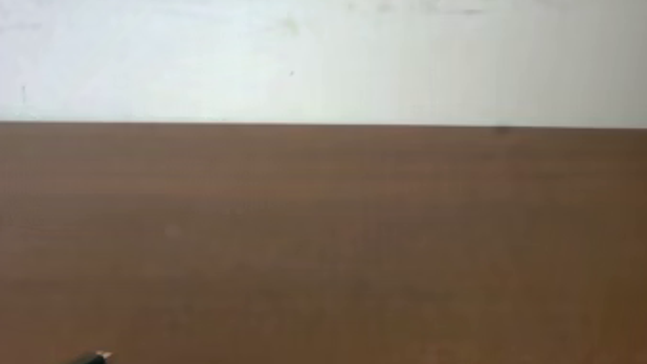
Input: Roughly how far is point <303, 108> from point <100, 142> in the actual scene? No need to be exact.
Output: Approx. 19 centimetres.
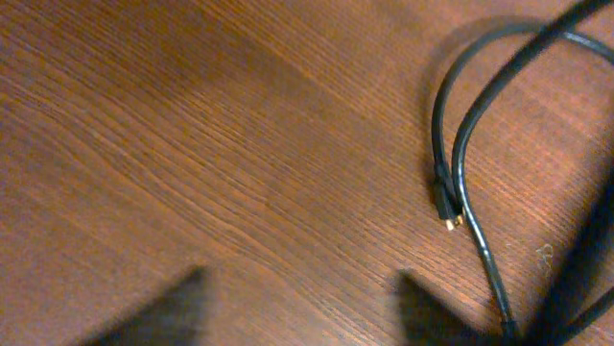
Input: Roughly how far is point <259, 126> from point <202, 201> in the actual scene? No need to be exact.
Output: Approx. 5 centimetres.
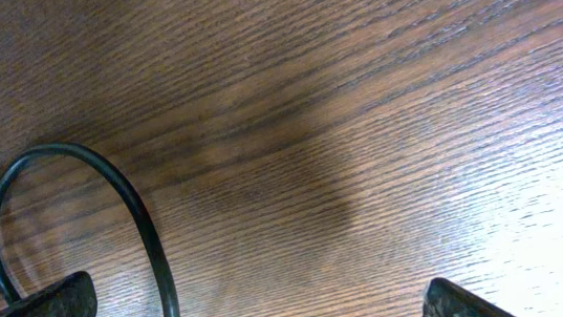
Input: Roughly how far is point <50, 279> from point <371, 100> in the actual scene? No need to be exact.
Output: Approx. 17 centimetres.
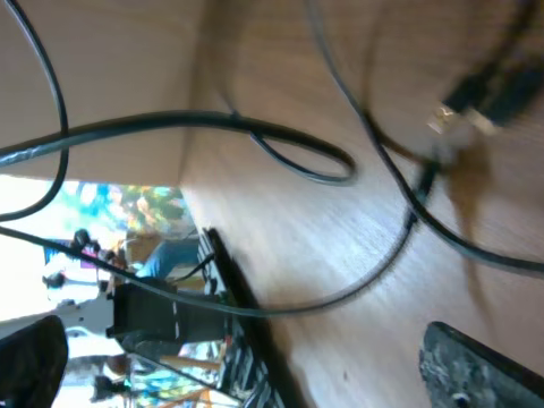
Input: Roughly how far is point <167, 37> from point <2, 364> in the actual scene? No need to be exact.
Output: Approx. 88 centimetres.
